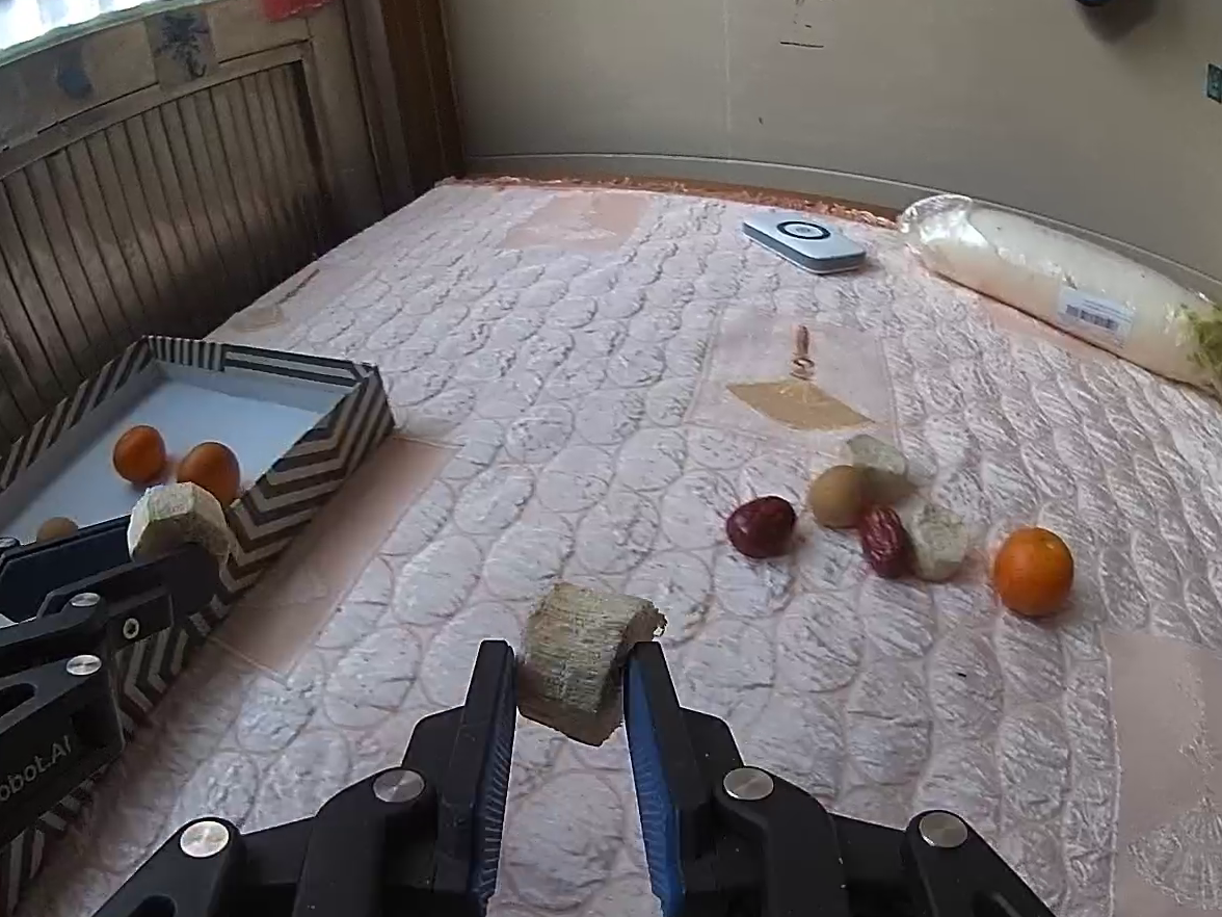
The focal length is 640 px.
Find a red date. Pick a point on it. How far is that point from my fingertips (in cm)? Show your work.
Where the fingertips would meet: at (561, 678), depth ≈ 12.9 cm
Red date: at (763, 527), depth ≈ 22.6 cm
Forward = object depth − fingertip depth = 22.6 − 12.9 = 9.7 cm
Right of the fingertips ≈ 7.4 cm
Down from the fingertips ≈ -2.7 cm
Total distance = √(forward² + right² + down²) = √(9.7² + 7.4² + (-2.7)²) = 12.5 cm
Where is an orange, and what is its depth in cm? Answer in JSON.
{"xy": [1033, 571], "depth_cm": 18.4}
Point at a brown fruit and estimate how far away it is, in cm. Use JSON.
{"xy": [839, 496], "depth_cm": 22.7}
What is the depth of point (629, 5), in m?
0.599
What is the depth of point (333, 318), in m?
0.422
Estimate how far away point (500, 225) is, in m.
0.524
